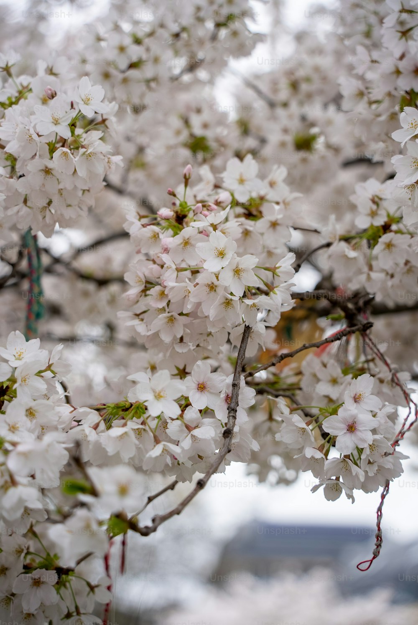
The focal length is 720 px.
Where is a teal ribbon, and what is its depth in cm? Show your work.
Pixel: (34, 287)
Endpoints: (30, 231), (34, 335)
Size in pixels = √((34 − 30)² + (335 − 231)²) = 104 px
Actual size ≈ 12.0 cm
Distance = focal length × actual size / size in pixels = 720 × 12.0 / 104 = 83.1 cm
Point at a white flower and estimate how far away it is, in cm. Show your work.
Pixel: (115, 490)
Endpoints: (79, 495), (144, 486)
Size in pixels = √((144 − 79)² + (495 − 486)²) = 66 px
Actual size ≈ 3.9 cm
Distance = focal length × actual size / size in pixels = 720 × 3.9 / 66 = 42.5 cm
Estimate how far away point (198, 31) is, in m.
0.967
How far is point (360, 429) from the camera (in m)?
0.574
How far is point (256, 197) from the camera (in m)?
0.753
